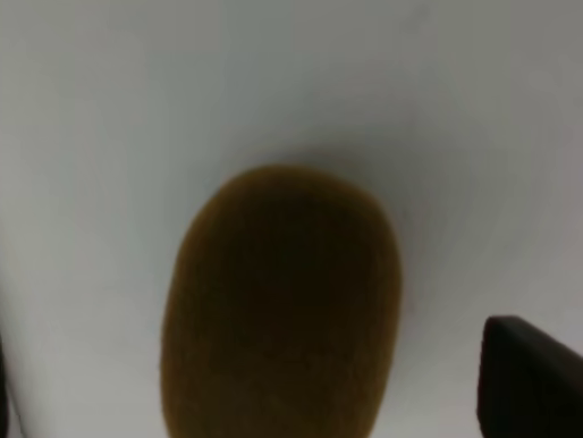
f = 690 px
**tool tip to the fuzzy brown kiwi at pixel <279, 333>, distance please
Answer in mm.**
Estimated at 62mm.

